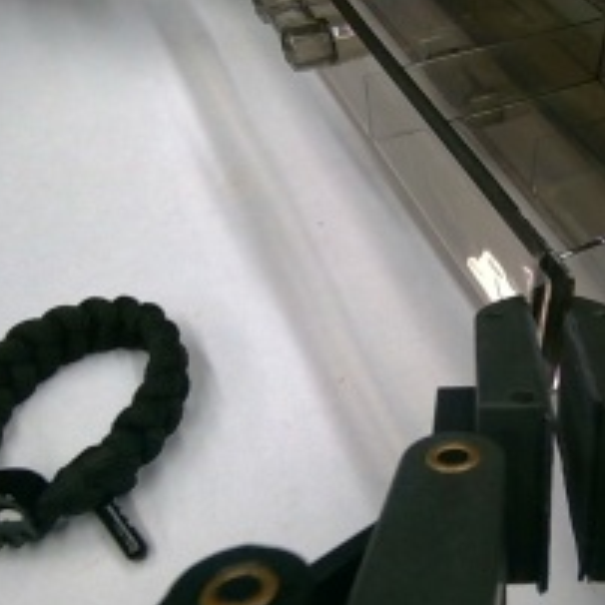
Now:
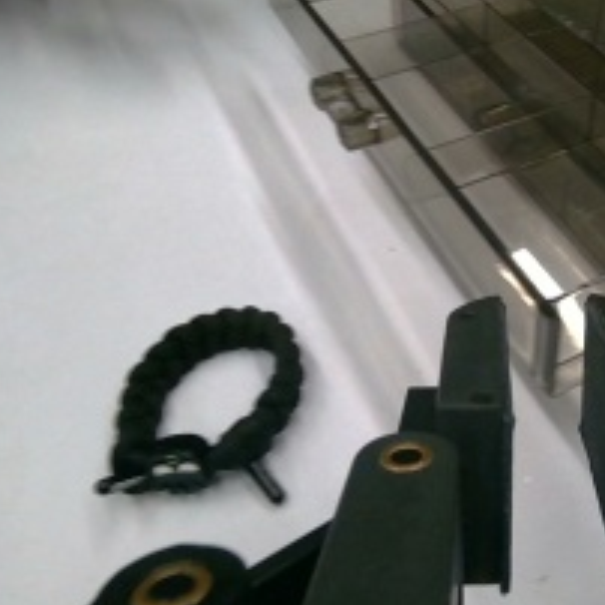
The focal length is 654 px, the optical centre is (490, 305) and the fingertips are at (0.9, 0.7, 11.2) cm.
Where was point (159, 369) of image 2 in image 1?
[0, 377]
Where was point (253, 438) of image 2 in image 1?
[103, 474]
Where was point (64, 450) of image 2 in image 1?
out of view
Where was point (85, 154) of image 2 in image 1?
out of view
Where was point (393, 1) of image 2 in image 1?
out of view
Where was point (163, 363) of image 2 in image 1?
[5, 370]
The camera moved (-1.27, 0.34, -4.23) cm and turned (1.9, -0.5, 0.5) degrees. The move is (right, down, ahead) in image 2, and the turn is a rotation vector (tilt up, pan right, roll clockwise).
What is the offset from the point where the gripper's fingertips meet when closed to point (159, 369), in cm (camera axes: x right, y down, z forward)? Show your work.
Match in image 1: (0, 377)
Lens distortion: small
With the camera's turn undone = (0, 377) rotated by (-1.9, 0.5, -0.5) degrees = (8, 403)
Shift in x = 8 − 159 = -151 px
Pixels from centre = 8 − 490 = -482 px
Depth = (focal length × move right − pixels from centre × move ahead) ÷ shift = (654 × (-1.27) − (-482) × (-4.23)) ÷ (-151) = (-830.58 − 2038.86) ÷ (-151) = -2869.44 ÷ (-151) = 19.0 cm
Right of the camera = (x − centre x) × depth ÷ focal length = (159 − 490) × 19.0 ÷ 654 = -9.6 cm
Down from the camera = (y − centre y) × depth ÷ focal length = (369 − 305) × 19.0 ÷ 654 = 1.9 cm
Offset = (right, down, depth) − fingertips = (-9.6, 1.9, 19.0) − (0.9, 0.7, 11.2) = (-10.5, 1.2, 7.8) cm
Between the fingers? no
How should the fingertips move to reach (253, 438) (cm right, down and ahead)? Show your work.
Match in image 1: (103, 474)
Lens distortion: small
With the camera's turn undone = (103, 474) rotated by (-1.9, 0.5, -0.5) degrees = (109, 500)
Shift in x = 109 − 253 = -144 px
Pixels from centre = 109 − 490 = -381 px
Depth = (focal length × move right − pixels from centre × move ahead) ÷ shift = (654 × (-1.27) − (-381) × (-4.23)) ÷ (-144) = (-830.58 − 1611.63) ÷ (-144) = -2442.21 ÷ (-144) = 17.0 cm
Right of the camera = (x − centre x) × depth ÷ focal length = (253 − 490) × 17.0 ÷ 654 = -6.2 cm
Down from the camera = (y − centre y) × depth ÷ focal length = (438 − 305) × 17.0 ÷ 654 = 3.5 cm
Offset = (right, down, depth) − fingertips = (-6.2, 3.5, 17.0) − (0.9, 0.7, 11.2) = (-7.1, 2.8, 5.8) cm
Between the fingers? no
